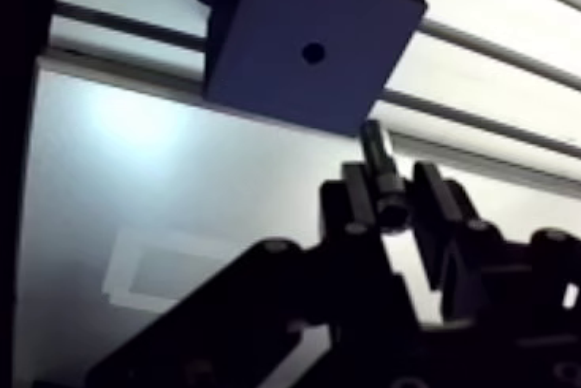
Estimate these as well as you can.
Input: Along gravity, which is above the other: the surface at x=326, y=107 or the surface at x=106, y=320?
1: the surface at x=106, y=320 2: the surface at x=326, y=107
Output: 2
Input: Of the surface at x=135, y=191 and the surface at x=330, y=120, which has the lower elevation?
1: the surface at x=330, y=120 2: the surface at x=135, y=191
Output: 2
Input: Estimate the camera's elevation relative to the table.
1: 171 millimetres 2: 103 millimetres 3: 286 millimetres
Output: 3
